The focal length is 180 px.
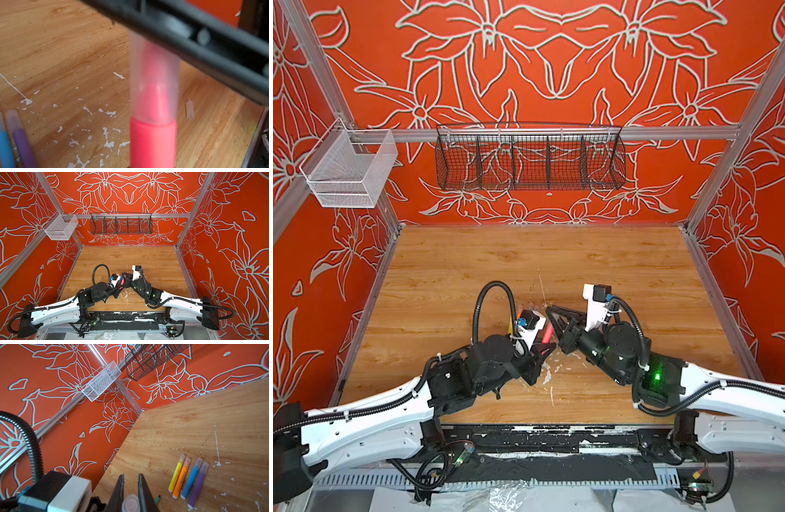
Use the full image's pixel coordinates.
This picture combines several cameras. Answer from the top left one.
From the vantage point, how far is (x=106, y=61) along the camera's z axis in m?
0.415

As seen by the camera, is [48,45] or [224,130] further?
[48,45]

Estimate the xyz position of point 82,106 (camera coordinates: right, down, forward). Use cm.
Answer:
(-9.4, 3.7, 33.9)

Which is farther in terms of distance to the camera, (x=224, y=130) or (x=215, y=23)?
(x=224, y=130)

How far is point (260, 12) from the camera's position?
5.8 centimetres

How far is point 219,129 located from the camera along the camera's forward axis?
366 mm

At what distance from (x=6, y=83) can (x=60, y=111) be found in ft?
0.361

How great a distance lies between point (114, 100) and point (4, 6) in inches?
14.35

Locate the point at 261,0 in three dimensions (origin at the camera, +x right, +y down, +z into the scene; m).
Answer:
(0.045, -0.027, 0.057)

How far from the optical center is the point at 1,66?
355mm

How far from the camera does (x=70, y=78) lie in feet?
1.211

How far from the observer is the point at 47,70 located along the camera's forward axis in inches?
14.56

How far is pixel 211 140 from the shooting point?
34.9 cm

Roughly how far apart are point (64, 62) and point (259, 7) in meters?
0.384

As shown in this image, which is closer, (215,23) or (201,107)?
(215,23)

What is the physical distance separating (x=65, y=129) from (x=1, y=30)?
27.1 centimetres

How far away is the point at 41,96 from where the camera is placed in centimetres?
33.5
